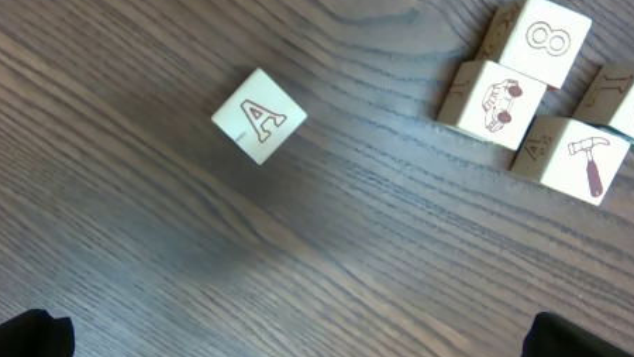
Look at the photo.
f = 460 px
move to the lettered cube seen at (x=259, y=116) in tool frame: 0.8 cm to the left, then 1.1 cm up, then 11.4 cm forward
